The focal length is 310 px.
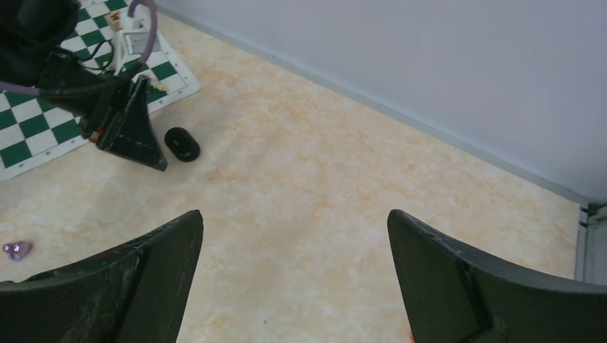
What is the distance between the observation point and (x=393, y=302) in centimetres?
42.1

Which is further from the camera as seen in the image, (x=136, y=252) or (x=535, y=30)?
(x=535, y=30)

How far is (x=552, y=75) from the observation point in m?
0.407

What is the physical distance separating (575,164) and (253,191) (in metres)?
0.518

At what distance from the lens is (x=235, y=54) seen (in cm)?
60.6

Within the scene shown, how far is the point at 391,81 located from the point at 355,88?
0.234 feet

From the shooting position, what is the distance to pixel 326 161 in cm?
51.4

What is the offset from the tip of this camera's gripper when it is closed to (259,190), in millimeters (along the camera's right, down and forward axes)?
(-64, 5, 330)

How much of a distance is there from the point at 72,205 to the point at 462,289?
20.52 inches

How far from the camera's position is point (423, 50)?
0.465 m

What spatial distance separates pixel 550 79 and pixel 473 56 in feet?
0.336

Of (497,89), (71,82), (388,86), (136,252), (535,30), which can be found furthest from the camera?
(388,86)

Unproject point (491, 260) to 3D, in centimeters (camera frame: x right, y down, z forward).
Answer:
(5.3, 2.5, 8.7)

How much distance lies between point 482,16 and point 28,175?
0.674 m

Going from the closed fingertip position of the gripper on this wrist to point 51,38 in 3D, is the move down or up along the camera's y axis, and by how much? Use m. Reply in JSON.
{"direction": "up", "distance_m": 0.163}

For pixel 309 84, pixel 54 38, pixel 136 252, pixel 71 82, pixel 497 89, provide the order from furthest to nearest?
pixel 309 84
pixel 497 89
pixel 71 82
pixel 54 38
pixel 136 252

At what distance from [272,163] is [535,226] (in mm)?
435

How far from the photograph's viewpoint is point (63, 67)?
0.343m

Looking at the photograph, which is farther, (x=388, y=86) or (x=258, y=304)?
(x=388, y=86)

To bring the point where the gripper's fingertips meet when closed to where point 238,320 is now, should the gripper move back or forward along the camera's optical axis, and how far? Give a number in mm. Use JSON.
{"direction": "forward", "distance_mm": 246}

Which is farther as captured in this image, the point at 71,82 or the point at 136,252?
the point at 71,82

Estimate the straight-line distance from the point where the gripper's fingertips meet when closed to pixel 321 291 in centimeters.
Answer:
30.6

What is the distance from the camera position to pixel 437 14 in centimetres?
41.5

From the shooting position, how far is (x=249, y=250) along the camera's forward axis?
1.431 feet

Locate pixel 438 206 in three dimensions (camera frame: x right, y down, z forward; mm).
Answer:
(215, 53, 493)

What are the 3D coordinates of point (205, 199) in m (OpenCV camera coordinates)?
(-0.148, 0.039, 0.465)

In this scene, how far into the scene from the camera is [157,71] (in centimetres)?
56.8
